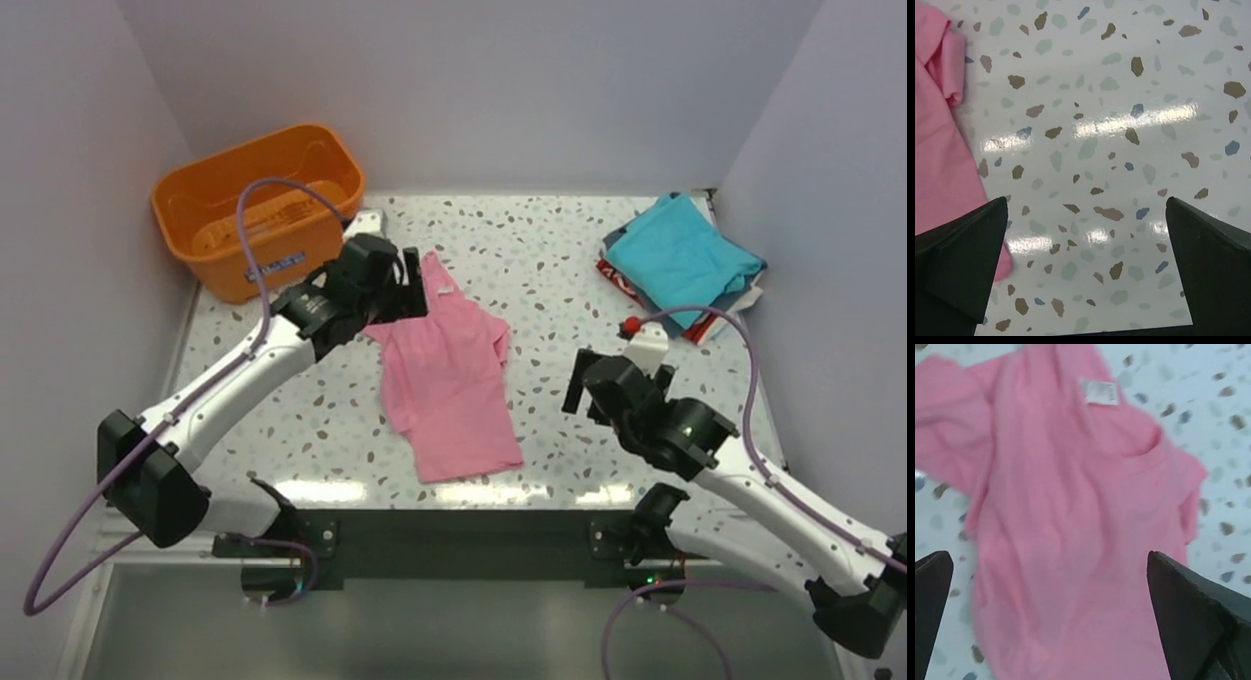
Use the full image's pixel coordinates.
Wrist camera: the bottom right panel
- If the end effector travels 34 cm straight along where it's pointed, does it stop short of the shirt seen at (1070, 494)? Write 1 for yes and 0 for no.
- 0
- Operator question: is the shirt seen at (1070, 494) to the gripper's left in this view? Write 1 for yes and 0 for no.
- 0
